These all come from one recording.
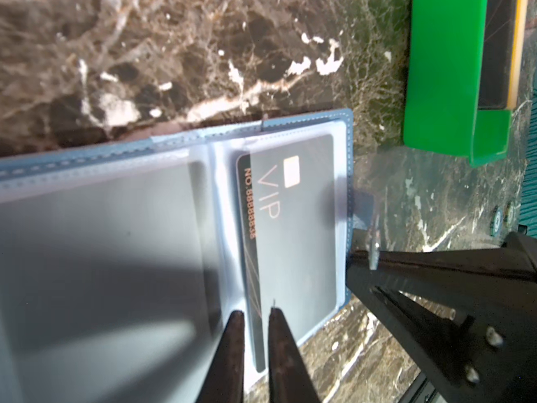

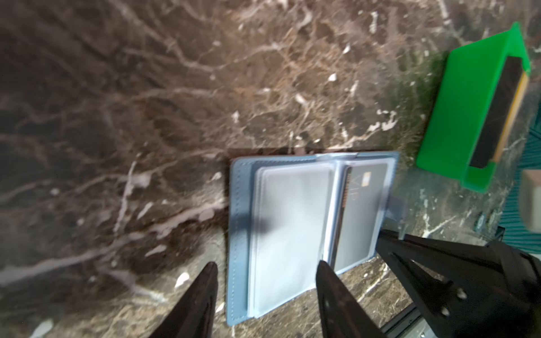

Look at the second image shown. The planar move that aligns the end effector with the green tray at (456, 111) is 18.0 cm right and 4.9 cm up.
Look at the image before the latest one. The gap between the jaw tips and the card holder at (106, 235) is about 5.5 cm.
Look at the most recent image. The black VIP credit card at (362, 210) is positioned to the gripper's right.
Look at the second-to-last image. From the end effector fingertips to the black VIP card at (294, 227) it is 4.0 cm.
